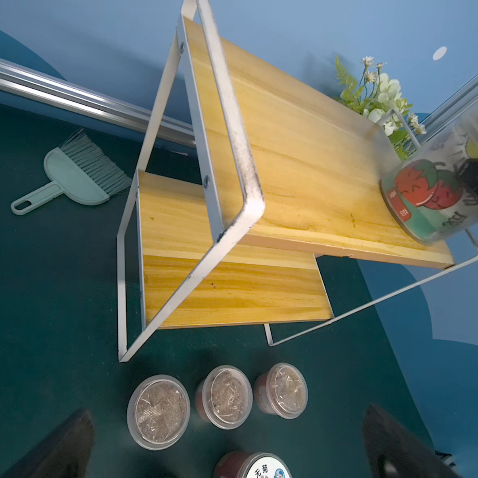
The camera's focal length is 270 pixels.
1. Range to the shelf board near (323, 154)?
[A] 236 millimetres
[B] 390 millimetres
A
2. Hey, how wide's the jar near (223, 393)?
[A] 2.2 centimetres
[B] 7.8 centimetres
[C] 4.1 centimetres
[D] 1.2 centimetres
B
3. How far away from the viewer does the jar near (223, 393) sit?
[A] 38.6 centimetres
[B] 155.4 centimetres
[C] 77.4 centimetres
A
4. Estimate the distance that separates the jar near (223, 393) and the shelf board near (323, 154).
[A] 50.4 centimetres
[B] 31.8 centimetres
B
